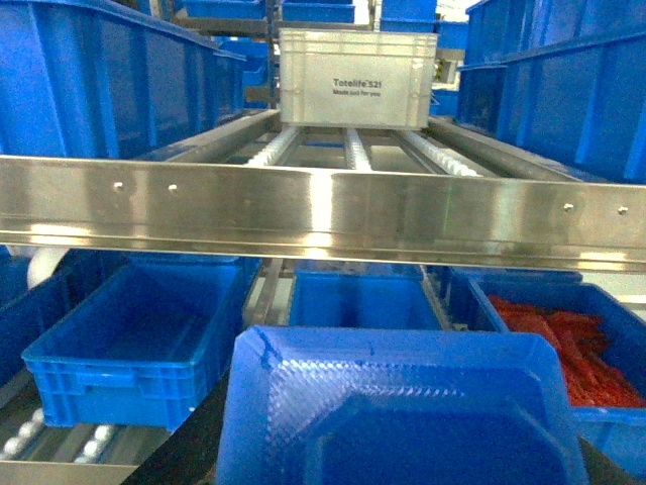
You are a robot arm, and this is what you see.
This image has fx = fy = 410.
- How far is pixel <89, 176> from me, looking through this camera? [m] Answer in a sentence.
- The camera sees pixel <89, 176> at a depth of 0.412 m.
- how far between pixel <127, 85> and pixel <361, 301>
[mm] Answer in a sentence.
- The vector from pixel <127, 85> to pixel <361, 301> has a length of 773 mm.
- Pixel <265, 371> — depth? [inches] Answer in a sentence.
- Pixel <265, 371> has a depth from the camera of 2.8 in.
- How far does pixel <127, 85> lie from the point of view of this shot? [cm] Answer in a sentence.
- Pixel <127, 85> sits 47.2 cm from the camera.
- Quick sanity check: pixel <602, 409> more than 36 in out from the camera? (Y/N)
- N.
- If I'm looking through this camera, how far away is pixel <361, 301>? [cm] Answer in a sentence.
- The range from the camera to pixel <361, 301> is 109.6 cm.
